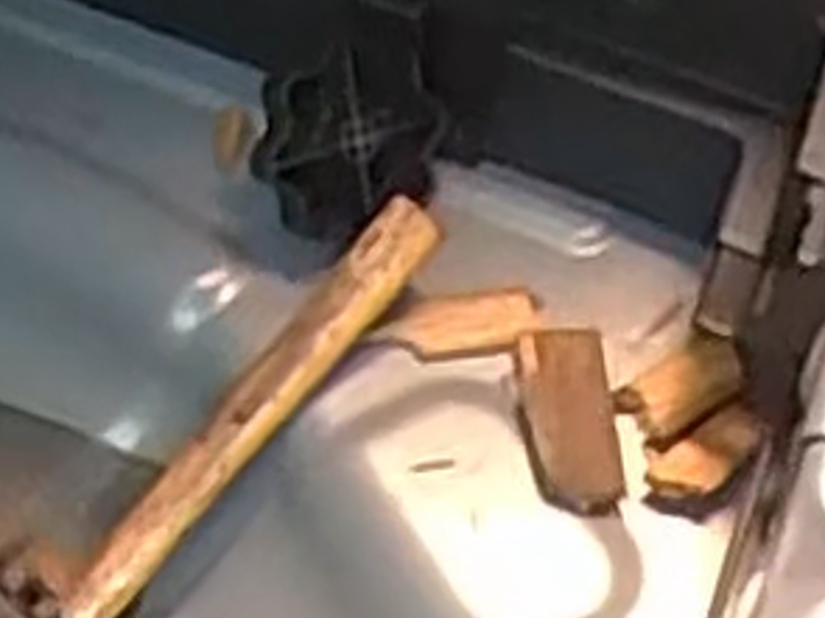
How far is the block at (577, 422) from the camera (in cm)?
71.3
